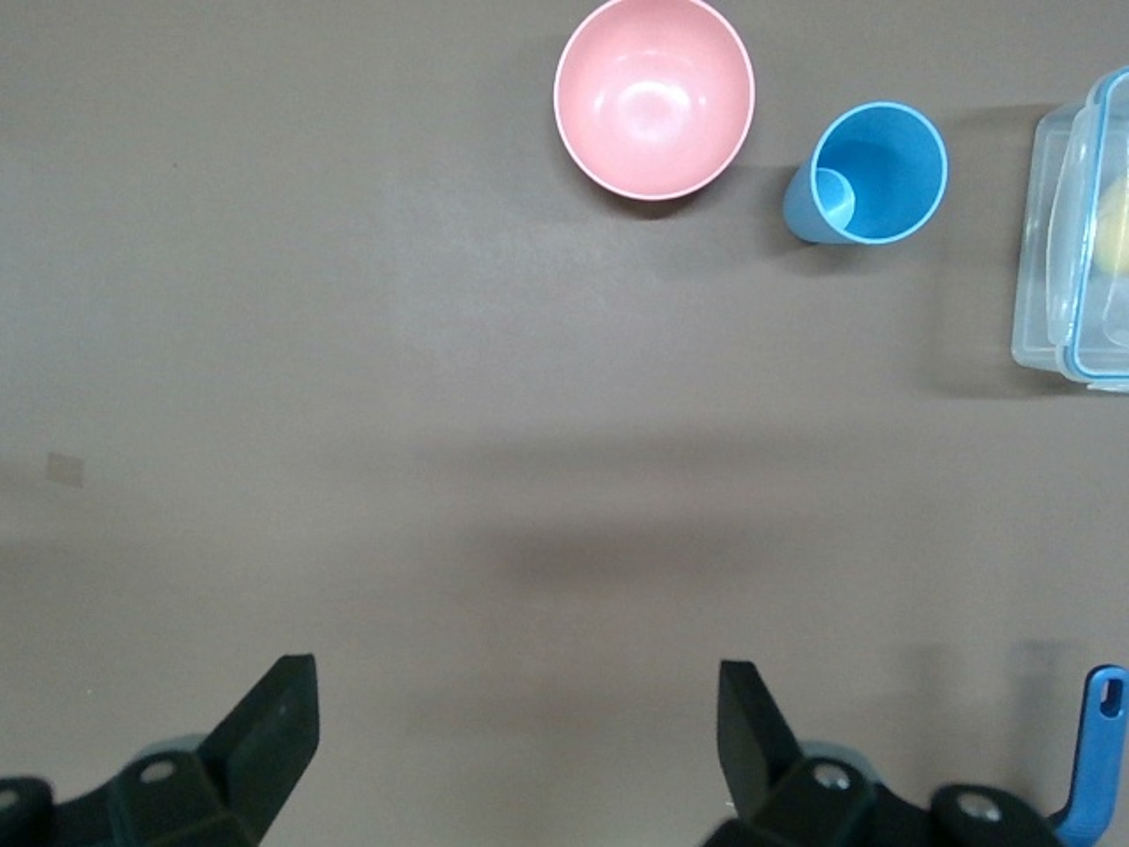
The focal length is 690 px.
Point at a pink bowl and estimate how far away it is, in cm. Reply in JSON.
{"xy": [653, 92], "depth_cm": 49.3}
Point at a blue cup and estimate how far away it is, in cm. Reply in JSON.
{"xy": [872, 184], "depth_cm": 48.3}
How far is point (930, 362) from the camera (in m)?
0.532
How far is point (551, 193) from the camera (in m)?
0.519
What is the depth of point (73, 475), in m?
0.554
